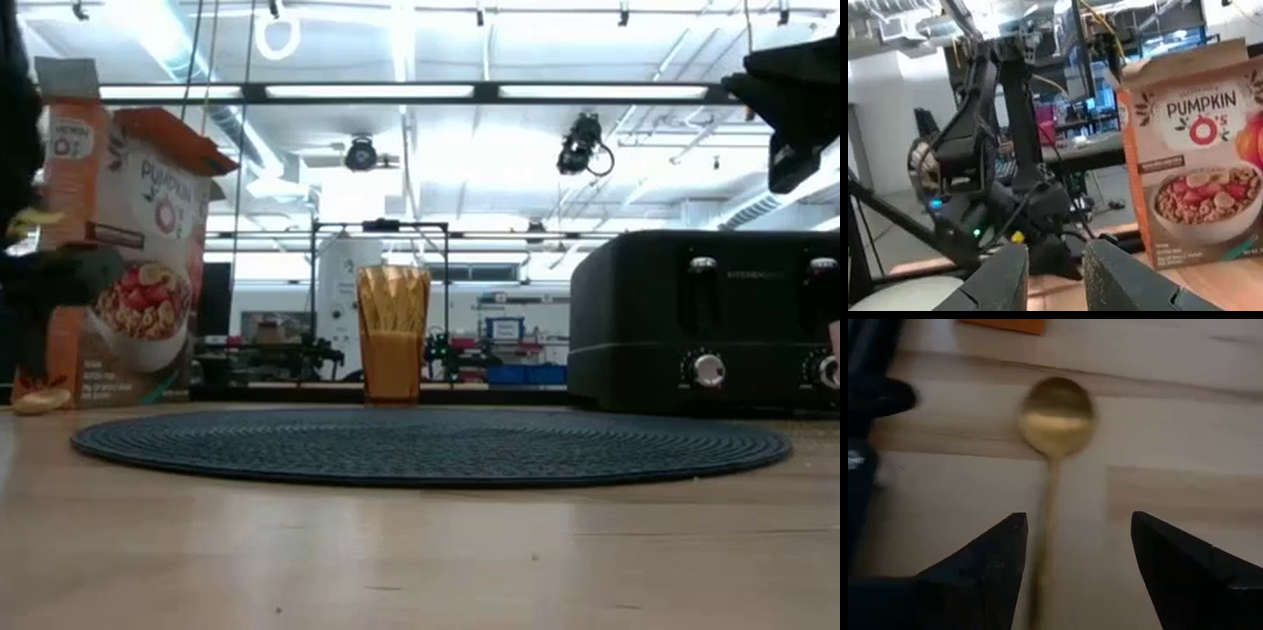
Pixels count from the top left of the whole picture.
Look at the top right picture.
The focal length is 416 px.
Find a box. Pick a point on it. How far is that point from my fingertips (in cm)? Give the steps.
Where the fingertips would meet: pixel (1061, 250), depth ~ 10.9 cm
Box: pixel (1200, 165), depth ~ 61.1 cm
Ahead = object depth - fingertip depth = 61.1 - 10.9 = 50.2 cm
Right of the fingertips ~ 25.5 cm
Down from the fingertips ~ -4.0 cm
Distance = sqrt(ahead**2 + right**2 + down**2) = sqrt(50.2**2 + 25.5**2 + (-4.0)**2) = 56.4 cm
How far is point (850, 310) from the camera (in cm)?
68.3
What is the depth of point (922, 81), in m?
5.255
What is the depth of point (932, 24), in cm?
519.5
